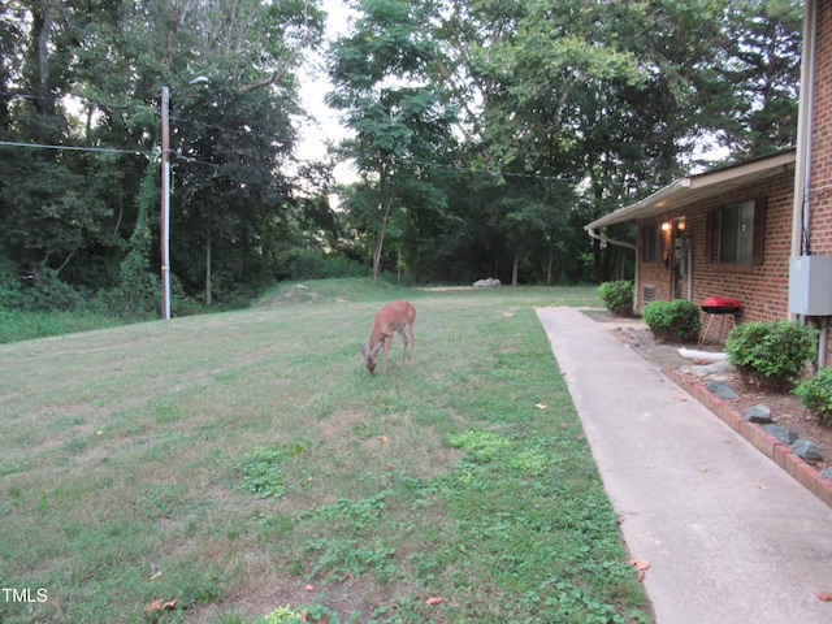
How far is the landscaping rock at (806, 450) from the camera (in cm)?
371.5
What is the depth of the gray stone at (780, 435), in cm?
407.0
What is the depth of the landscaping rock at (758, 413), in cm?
441.4
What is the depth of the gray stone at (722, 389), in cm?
536.7
